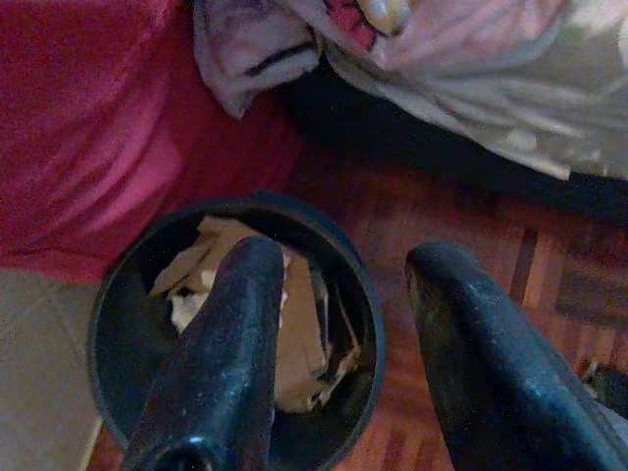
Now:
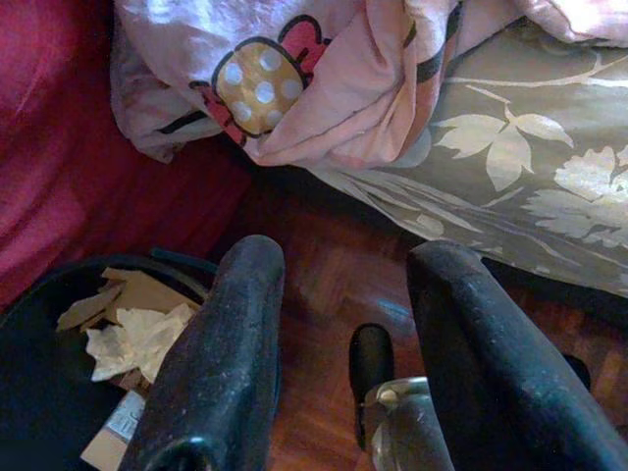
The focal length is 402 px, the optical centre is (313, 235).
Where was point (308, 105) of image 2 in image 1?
out of view
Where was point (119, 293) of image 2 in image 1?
[207, 252]
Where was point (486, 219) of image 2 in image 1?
[596, 114]
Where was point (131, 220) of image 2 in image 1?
[211, 176]
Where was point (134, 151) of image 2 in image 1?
[214, 103]
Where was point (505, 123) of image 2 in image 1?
out of view
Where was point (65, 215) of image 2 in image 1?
[164, 163]
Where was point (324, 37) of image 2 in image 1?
out of view
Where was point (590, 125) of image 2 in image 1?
out of view
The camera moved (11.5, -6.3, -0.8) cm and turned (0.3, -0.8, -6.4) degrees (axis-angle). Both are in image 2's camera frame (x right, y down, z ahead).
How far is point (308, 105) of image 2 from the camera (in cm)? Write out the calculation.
In image 1: out of view, so can't triangulate
Depth ≈ 27.1 cm
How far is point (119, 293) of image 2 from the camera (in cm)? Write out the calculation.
In image 1: (207, 252)
Lens distortion: small
With the camera's turn undone = (207, 252) rotated by (-0.3, 0.8, 6.4) degrees = (212, 242)
Disparity in x = 212 - 119 = 93 px
Pixels from centre = 212 - 313 = -101 px
Depth = (focal length × move right - pixels from centre × move ahead) / disparity = (402 × 11.5 - (-101) × (-0.8)) / 93 = (4623 - 80.8) / 93 = 4542.2 / 93 = 48.8 cm
